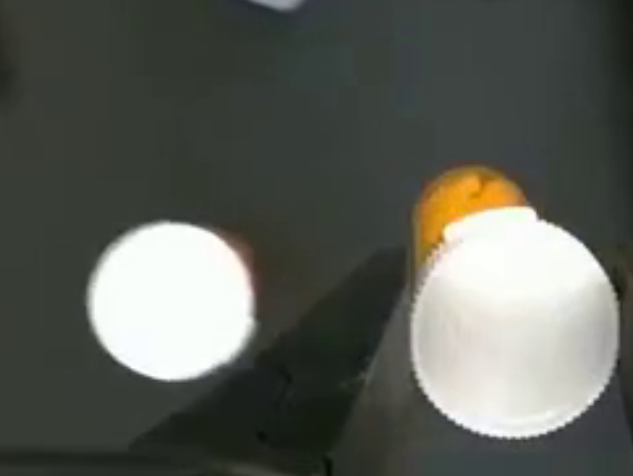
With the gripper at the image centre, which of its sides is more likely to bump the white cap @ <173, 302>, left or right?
left
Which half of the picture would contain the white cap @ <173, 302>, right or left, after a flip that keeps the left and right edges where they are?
left
